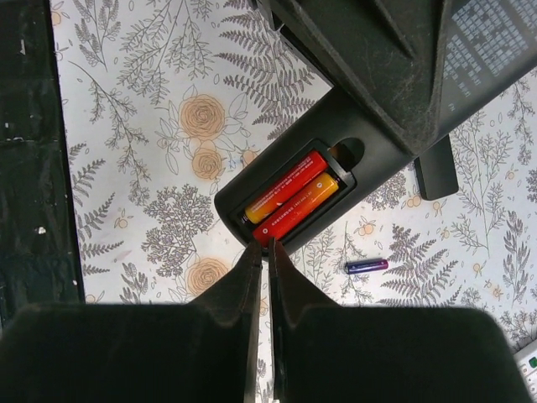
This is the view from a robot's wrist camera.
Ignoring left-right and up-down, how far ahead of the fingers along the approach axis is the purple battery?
0.079 m

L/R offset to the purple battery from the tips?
0.086 m right

